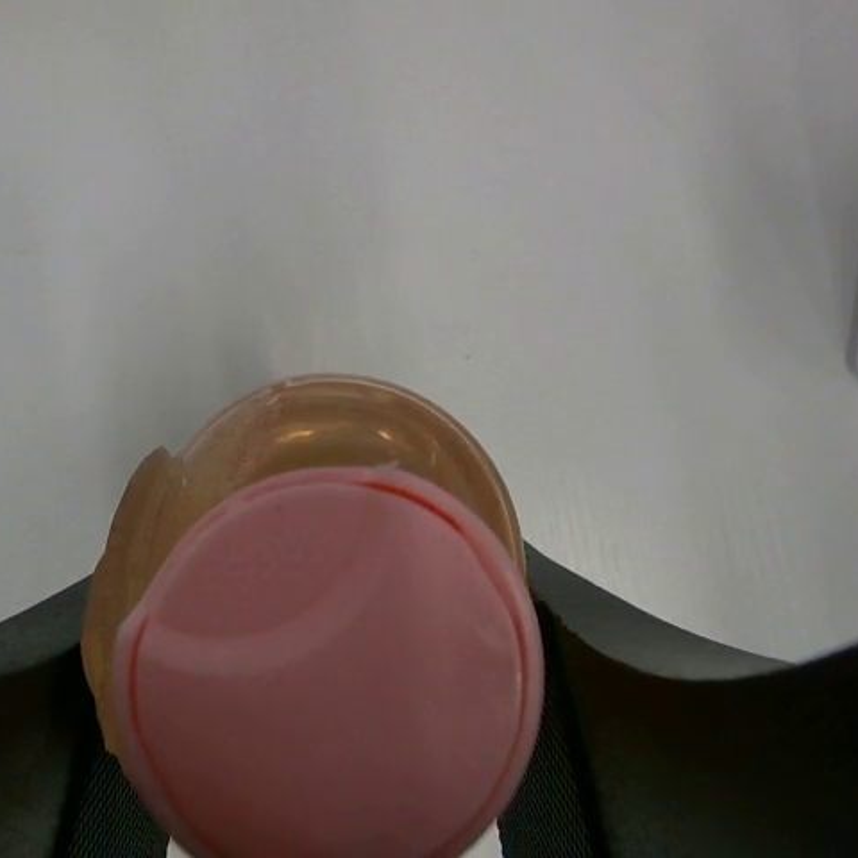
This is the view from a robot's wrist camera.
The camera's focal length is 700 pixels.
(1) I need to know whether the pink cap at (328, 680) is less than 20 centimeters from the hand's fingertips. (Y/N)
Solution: Y
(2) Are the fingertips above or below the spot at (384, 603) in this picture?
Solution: above
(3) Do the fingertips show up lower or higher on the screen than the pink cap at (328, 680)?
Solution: higher
